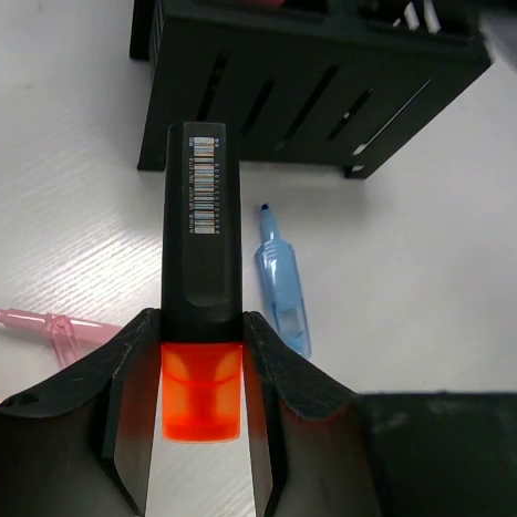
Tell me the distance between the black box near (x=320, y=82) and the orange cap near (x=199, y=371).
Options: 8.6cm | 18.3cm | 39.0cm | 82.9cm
18.3cm
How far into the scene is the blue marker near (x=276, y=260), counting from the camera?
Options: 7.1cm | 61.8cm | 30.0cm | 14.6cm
30.0cm
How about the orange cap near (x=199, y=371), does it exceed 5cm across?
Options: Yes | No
No
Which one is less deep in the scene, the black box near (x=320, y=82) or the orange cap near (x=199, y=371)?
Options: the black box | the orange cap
the orange cap
